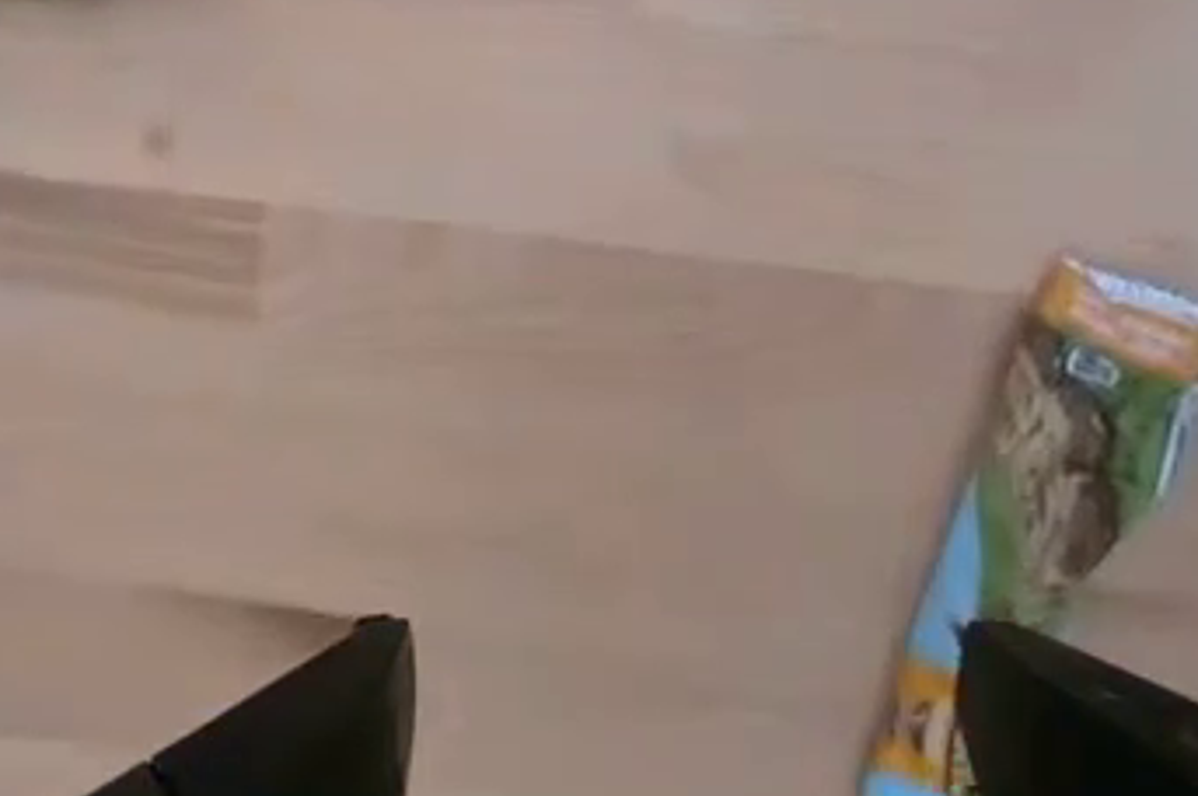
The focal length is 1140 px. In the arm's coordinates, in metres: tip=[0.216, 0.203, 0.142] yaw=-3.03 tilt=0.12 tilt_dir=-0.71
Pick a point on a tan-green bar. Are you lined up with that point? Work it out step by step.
Tan-green bar: pixel (1049, 549)
Spot straight below the gripper: (684, 370)
Offset right in the image ~ 0.082 m
Offset up in the image ~ -0.036 m
Image right, in the arm's axes = (cos(yaw), sin(yaw)) = (cos(-3.03), sin(-3.03)) = (-0.994, -0.111)
Image up, in the arm's axes = (-sin(yaw), cos(yaw)) = (0.111, -0.994)
Move = offset right * image right + offset up * image up = 0.082 * (-0.994, -0.111) + (-0.036) * (0.111, -0.994) = (-0.086, 0.027) m
Target = tip + move = (0.216, 0.203) + (-0.086, 0.027) = (0.130, 0.230) m
Length of the move = sqrt((-0.086)**2 + 0.027**2) = 0.090 m
Lined up (within 0.02 m)? 0.090 >= 0.02, so no
